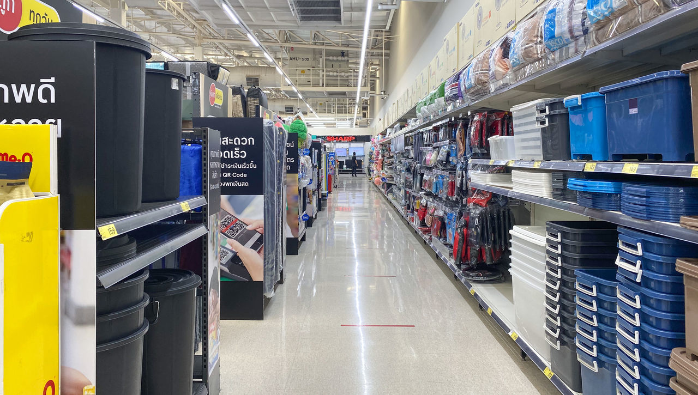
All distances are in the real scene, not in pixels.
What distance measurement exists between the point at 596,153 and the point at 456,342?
5.85 ft

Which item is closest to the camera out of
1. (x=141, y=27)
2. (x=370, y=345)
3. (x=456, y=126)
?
(x=370, y=345)

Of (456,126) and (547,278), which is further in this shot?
(456,126)

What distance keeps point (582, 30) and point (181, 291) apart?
7.08 ft

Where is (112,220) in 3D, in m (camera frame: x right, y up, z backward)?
(-0.66, -0.06, -1.20)

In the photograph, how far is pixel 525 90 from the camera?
311 cm

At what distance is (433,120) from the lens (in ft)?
18.8

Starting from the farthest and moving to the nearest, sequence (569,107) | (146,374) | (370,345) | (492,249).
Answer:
(492,249) → (370,345) → (569,107) → (146,374)

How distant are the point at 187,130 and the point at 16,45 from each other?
140 centimetres

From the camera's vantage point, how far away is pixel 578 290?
2059mm

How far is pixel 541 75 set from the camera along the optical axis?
8.19ft

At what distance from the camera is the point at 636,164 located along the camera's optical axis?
5.27 feet

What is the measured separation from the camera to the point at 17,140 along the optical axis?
0.94 meters

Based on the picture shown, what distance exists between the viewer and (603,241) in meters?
2.09

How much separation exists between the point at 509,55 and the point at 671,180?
1.46 meters

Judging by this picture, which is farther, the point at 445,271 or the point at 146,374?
the point at 445,271

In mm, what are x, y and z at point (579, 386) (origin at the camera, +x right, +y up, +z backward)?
(1135, -927, -2123)

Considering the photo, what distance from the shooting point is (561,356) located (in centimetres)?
223

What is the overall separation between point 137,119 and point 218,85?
112 inches

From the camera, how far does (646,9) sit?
1573 millimetres

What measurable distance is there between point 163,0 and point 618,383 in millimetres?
13739

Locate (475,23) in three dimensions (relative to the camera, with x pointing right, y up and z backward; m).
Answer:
(1.35, 1.86, -4.60)
